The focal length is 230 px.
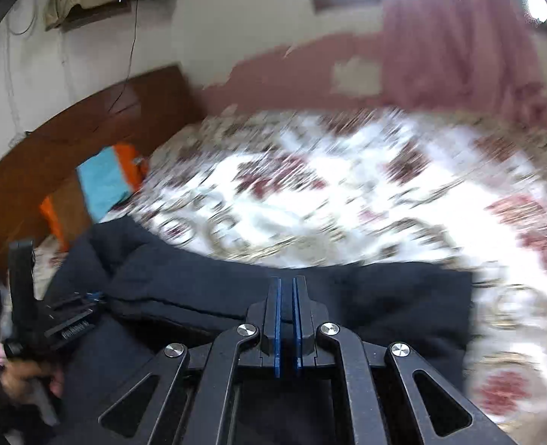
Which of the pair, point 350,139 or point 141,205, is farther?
point 141,205

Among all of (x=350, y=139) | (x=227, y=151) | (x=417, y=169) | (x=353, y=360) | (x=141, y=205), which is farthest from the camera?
(x=227, y=151)

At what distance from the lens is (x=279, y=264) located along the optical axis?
0.290m

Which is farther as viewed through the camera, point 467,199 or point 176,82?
point 176,82

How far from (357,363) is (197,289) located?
16.8 centimetres

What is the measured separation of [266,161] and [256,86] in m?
0.834

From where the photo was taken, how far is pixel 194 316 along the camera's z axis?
0.179m

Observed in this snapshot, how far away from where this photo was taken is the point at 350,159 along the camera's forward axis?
0.481 metres

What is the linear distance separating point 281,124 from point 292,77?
36.7 centimetres

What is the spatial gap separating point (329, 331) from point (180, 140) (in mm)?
1216

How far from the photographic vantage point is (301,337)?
76mm

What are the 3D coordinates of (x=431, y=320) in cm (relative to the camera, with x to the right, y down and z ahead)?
(10.4, 6.5, 11.9)

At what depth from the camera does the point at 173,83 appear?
110.5 centimetres

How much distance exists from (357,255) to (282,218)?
0.378ft

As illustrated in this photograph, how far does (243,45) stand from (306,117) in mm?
629

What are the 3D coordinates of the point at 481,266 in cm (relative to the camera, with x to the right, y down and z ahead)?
(19.7, 4.1, 15.3)

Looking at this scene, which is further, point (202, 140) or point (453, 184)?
point (202, 140)

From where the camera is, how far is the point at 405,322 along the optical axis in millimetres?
132

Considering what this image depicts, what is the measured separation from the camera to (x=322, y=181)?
1.200 ft

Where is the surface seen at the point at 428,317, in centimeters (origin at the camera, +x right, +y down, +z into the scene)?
(10.4, 6.4, 12.3)

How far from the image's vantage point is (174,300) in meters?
0.192

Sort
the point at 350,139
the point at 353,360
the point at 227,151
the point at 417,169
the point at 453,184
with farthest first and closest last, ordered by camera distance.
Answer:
the point at 227,151
the point at 350,139
the point at 417,169
the point at 453,184
the point at 353,360

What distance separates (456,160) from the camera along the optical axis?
0.395m
